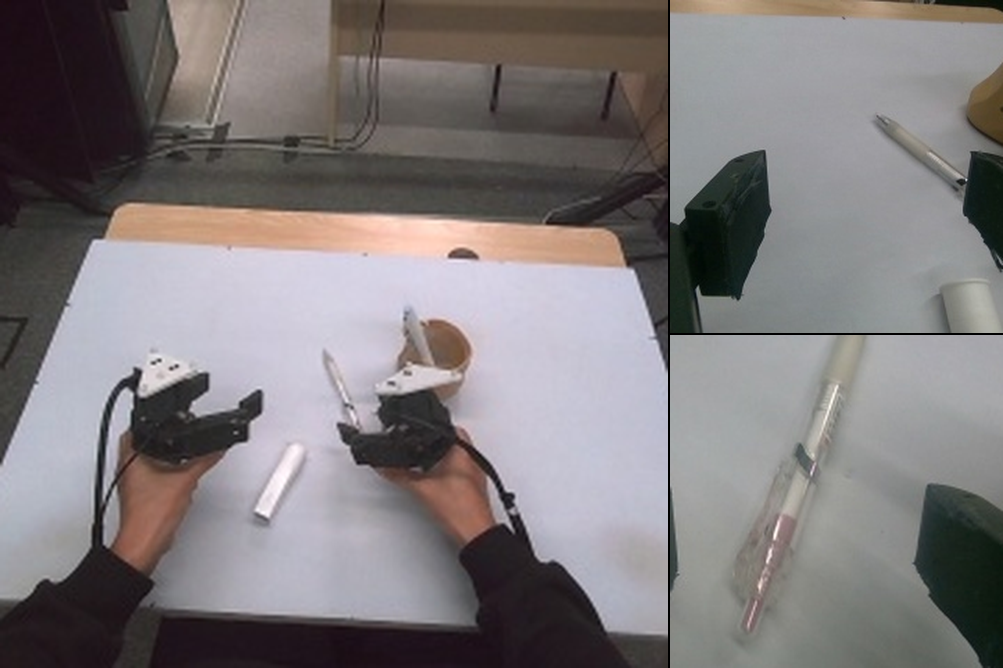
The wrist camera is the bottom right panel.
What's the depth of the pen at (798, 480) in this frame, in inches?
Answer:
5.2 inches
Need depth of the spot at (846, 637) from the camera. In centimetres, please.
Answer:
11.6 centimetres
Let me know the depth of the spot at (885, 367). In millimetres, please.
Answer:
171 millimetres
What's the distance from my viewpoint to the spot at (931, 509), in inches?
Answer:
3.9 inches
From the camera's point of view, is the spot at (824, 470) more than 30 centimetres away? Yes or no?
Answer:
no
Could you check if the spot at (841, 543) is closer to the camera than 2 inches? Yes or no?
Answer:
no
